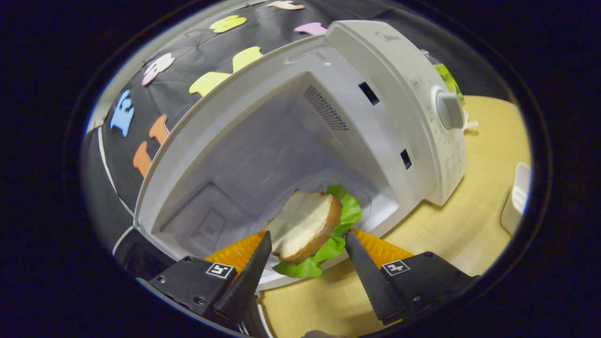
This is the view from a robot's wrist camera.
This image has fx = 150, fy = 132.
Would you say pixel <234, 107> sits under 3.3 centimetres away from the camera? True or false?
false

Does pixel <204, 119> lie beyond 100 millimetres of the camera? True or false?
false

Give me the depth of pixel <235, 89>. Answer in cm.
~6.5 centimetres

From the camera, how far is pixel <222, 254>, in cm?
~7.7 centimetres

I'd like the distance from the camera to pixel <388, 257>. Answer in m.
~0.070 metres

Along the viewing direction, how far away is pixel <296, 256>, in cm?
~9.7 centimetres

